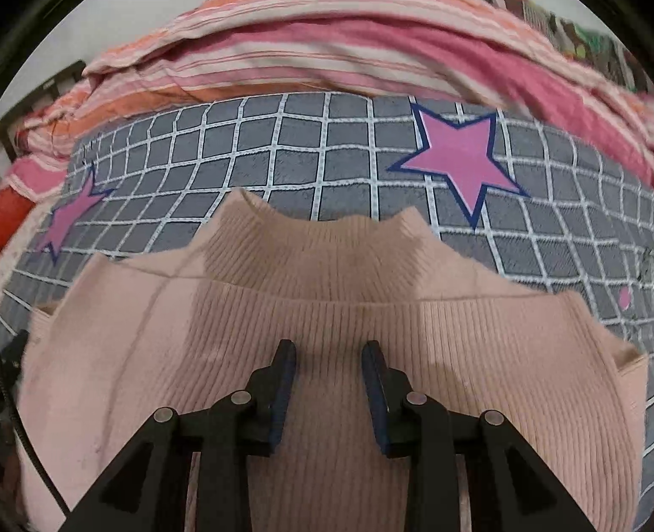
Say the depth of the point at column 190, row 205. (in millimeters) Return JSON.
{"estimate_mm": 197}

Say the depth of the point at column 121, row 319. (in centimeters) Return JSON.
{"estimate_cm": 12.1}

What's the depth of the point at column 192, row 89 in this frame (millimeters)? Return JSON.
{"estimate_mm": 233}

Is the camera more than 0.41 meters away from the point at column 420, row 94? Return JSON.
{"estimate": false}

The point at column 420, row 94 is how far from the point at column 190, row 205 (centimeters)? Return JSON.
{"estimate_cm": 23.6}

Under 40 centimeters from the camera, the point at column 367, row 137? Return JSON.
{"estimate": true}

